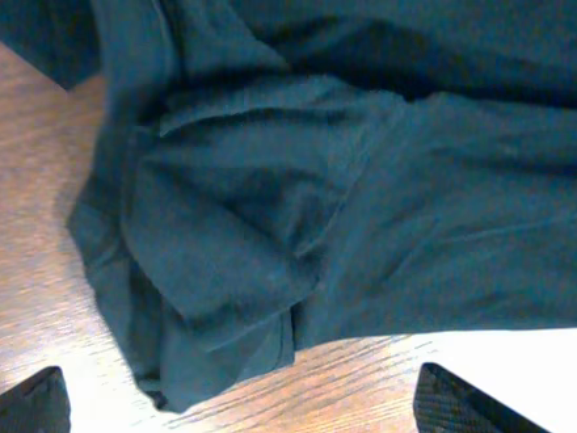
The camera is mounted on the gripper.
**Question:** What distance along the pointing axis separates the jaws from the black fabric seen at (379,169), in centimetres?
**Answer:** Around 10.1 centimetres.

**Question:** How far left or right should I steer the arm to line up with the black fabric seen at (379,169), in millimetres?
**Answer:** Right: 57 millimetres.

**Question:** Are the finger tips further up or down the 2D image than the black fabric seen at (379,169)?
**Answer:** Down.

